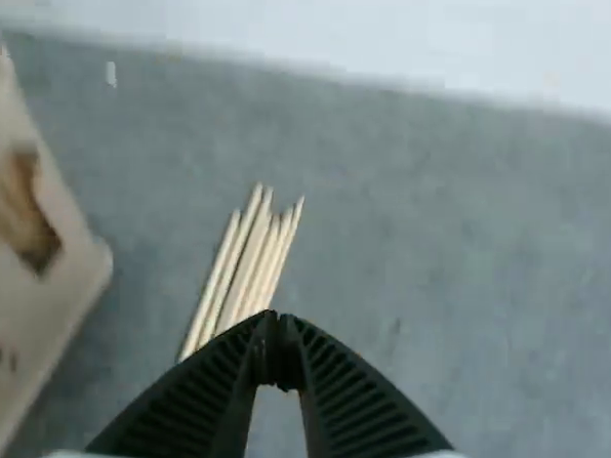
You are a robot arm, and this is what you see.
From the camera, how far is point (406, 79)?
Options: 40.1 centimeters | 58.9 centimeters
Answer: 40.1 centimeters
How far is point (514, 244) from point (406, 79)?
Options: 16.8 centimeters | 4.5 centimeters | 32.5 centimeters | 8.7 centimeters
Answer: 16.8 centimeters
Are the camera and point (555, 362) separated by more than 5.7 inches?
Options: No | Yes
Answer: Yes
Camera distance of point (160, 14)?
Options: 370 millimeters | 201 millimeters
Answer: 370 millimeters
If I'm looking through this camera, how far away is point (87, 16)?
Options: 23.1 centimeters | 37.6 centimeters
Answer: 37.6 centimeters
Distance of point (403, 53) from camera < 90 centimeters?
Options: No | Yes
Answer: Yes
